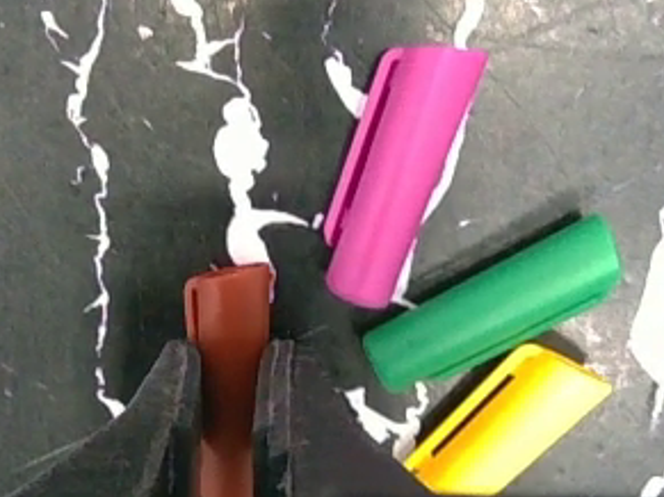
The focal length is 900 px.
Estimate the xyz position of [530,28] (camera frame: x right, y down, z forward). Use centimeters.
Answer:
(3.0, -3.4, 14.0)

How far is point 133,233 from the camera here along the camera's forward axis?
0.15 metres

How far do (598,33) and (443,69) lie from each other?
2.8 centimetres

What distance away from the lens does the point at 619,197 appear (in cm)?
14.6

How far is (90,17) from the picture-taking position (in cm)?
13.9

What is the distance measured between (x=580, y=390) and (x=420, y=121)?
0.05m

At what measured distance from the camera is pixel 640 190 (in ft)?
0.48

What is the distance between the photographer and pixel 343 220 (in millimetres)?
144

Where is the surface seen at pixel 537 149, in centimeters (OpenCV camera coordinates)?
(3.2, -1.6, 14.4)

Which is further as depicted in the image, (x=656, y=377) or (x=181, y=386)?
(x=656, y=377)

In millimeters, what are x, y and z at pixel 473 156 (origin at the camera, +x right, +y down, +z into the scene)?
(22, -15, 144)

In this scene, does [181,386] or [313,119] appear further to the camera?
[313,119]

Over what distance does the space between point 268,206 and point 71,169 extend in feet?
0.11

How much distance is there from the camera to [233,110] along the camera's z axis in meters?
0.14

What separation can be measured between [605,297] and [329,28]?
0.206 feet

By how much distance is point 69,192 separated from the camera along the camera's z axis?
0.14 metres

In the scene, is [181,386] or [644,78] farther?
[644,78]

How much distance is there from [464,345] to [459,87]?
40 millimetres

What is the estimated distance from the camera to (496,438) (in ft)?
0.47

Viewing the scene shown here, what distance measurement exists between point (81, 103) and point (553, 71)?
75mm

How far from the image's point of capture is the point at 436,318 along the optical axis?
141 millimetres
